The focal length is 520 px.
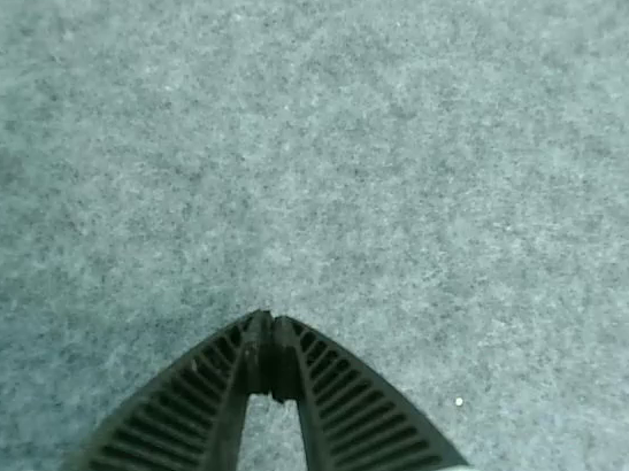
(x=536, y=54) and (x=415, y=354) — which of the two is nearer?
(x=415, y=354)

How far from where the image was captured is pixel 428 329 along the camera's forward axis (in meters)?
0.147

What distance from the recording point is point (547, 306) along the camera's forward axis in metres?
0.153

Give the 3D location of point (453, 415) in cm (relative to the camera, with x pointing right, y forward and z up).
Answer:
(3.8, 14.1, -4.9)

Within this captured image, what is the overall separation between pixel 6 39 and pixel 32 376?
0.101 meters

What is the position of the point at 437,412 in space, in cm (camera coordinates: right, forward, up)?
(3.3, 14.1, -4.8)

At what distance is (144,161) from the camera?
0.494 feet

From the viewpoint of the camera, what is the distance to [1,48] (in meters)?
0.155

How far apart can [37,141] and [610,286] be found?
0.570 ft

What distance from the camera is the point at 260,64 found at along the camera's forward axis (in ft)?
0.541

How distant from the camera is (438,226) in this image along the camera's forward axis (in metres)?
0.156

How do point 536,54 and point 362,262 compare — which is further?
point 536,54

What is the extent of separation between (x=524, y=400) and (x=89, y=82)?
0.512 feet

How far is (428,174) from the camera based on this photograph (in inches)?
6.33

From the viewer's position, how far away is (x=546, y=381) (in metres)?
0.147

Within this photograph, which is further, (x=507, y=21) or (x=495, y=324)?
(x=507, y=21)

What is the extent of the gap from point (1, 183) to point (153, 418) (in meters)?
0.091

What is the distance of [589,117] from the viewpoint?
0.573ft

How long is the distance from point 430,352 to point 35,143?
127 millimetres

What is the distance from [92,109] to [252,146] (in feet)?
0.157

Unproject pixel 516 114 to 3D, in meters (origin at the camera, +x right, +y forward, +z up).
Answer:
(0.067, 0.171, 0.040)
